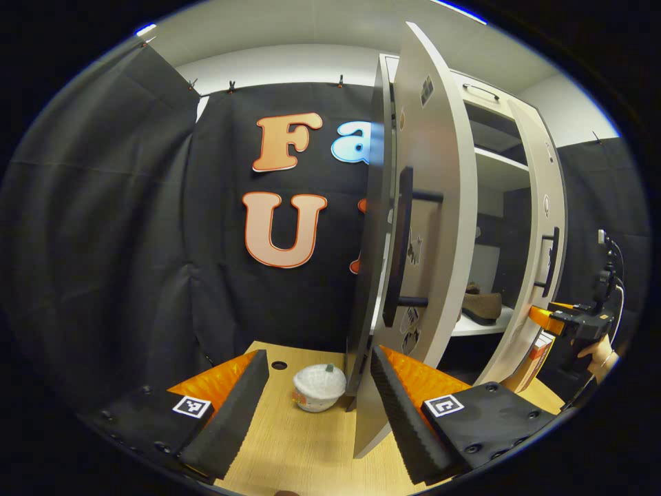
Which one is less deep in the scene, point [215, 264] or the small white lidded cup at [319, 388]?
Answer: The small white lidded cup at [319, 388] is nearer the lens.
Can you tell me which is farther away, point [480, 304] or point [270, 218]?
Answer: I think point [270, 218].
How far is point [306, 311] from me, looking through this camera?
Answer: Roughly 899 mm from the viewpoint.
